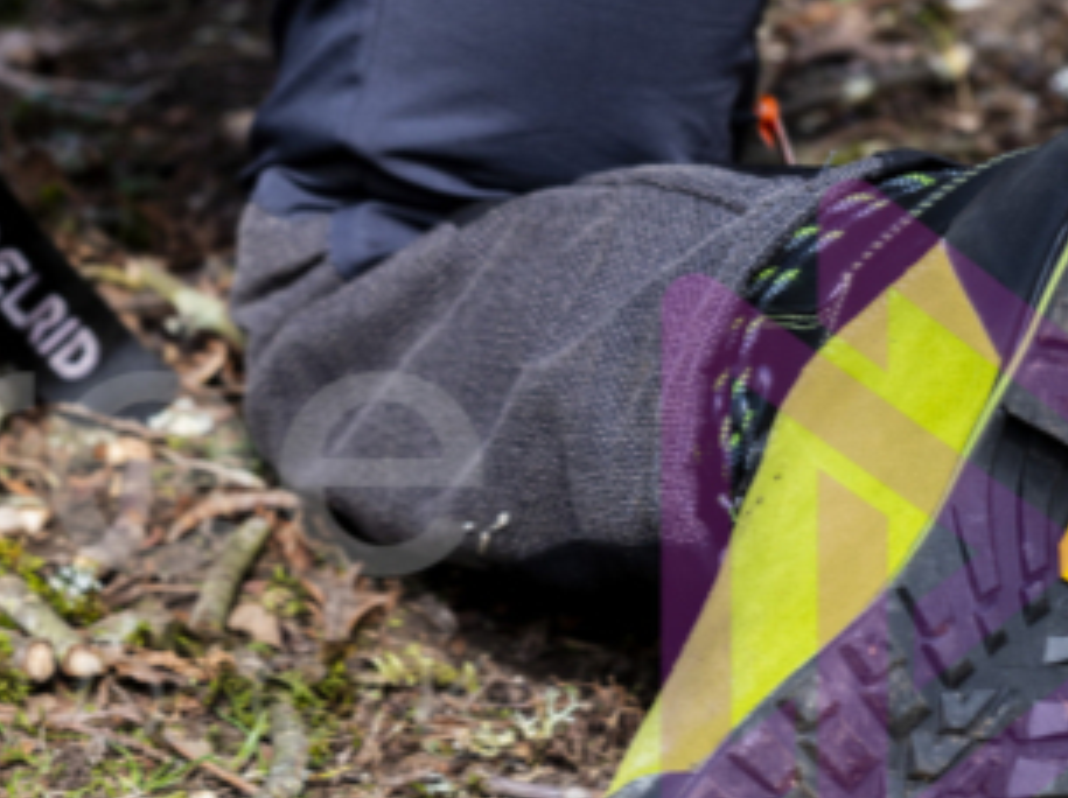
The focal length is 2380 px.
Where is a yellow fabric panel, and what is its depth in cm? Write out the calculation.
Location: (831, 509)
Edges: (628, 782), (964, 292)
Size in pixels = sqrt((964 - 628)**2 + (782 - 292)**2) = 594 px
True size ~ 14.5 cm
Depth = focal length * true size / size in pixels = 2380 * 14.5 / 594 = 58.1 cm
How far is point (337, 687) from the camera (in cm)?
73.2
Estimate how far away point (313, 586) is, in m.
0.776
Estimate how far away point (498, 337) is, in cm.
71.1
